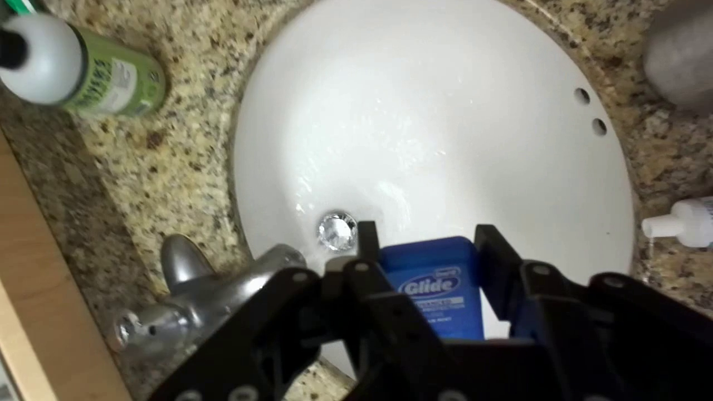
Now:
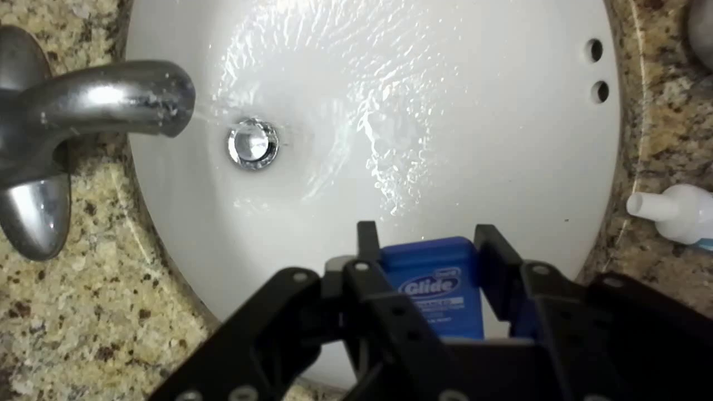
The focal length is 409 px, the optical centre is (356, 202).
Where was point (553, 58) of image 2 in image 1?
[547, 127]
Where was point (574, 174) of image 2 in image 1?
[596, 206]
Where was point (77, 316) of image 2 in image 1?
hidden
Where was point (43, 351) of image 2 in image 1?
out of view
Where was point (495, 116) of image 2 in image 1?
[516, 183]
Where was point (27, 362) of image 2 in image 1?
out of view
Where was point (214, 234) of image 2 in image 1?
hidden
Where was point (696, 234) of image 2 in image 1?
[704, 241]
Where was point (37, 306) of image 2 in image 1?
hidden
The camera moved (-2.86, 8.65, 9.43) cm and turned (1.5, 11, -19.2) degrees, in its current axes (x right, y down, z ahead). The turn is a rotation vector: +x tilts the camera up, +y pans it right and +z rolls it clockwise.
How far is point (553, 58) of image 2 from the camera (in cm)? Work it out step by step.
In image 1: (547, 127)
Lens distortion: small
Without the rotation = (547, 127) rotated by (-1.5, -11, 19.2) degrees = (470, 192)
Disparity in y = 192 - 58 = 134 px
Pixels from centre = 192 - 202 = -10 px
Depth = (focal length * move down - pixels from centre * move ahead) / disparity = (409 * 8.65 - (-10) * 9.43) / 134 = (3537.85 - (-94.3)) / 134 = 3632.15 / 134 = 27.1 cm
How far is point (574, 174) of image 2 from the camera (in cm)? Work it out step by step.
In image 1: (596, 206)
Lens distortion: small
Without the rotation = (596, 206) rotated by (-1.5, -11, 19.2) degrees = (487, 276)
Disparity in y = 276 - 174 = 102 px
Pixels from centre = 276 - 202 = 74 px
Depth = (focal length * move down - pixels from centre * move ahead) / disparity = (409 * 8.65 - 74 * 9.43) / 102 = (3537.85 - 697.82) / 102 = 2840.03 / 102 = 27.8 cm
